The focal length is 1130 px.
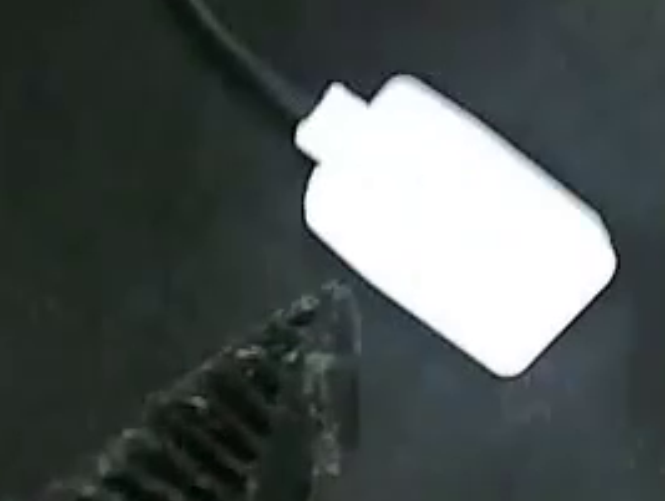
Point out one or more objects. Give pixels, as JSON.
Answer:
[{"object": "socket block", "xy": [457, 228]}]

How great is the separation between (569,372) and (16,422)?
0.363 feet

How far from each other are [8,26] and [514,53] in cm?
9.2

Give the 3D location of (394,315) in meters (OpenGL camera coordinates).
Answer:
(0.012, -0.013, -0.224)

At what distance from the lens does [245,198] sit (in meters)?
0.22

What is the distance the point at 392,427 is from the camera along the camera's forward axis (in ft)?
0.76

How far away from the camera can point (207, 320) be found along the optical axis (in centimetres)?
22.7

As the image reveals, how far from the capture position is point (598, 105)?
0.21 metres

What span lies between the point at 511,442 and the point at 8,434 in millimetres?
101

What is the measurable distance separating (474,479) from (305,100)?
0.283 ft

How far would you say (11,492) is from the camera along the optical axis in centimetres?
24.1

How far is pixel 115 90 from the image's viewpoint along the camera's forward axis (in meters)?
0.21

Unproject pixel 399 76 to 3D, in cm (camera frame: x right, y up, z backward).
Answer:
(1.2, 3.2, -20.8)

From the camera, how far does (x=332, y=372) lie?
0.13m

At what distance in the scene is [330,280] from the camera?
0.728 feet
